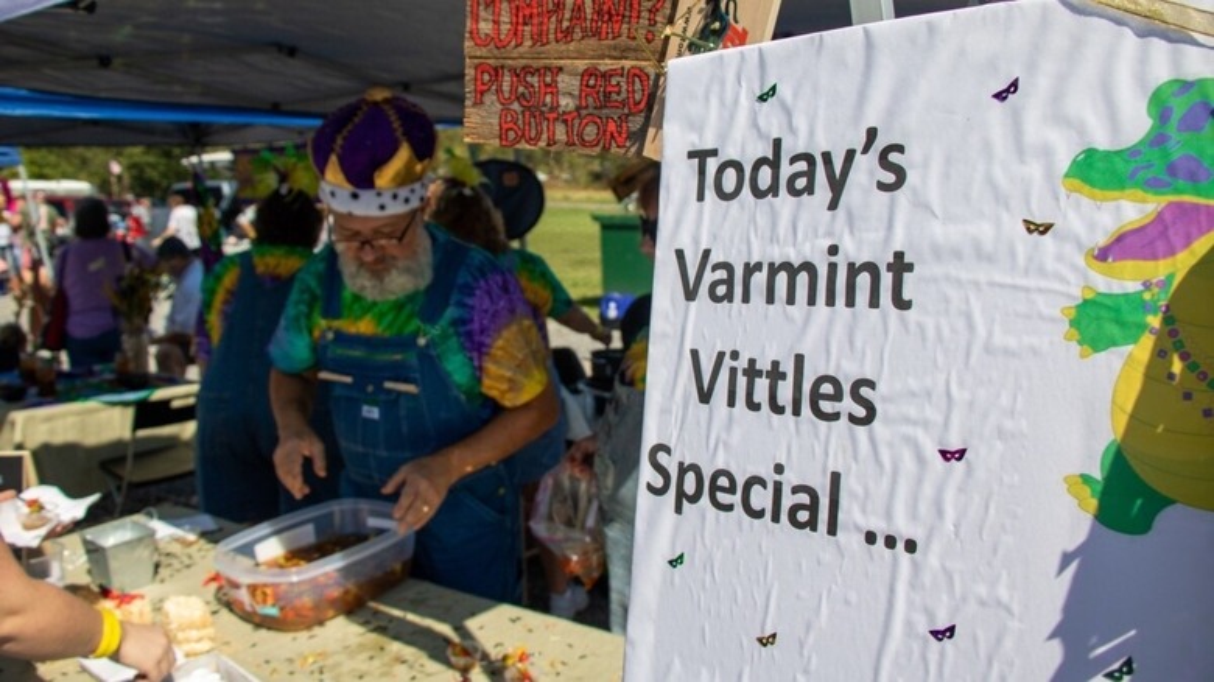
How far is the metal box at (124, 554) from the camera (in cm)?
242.8
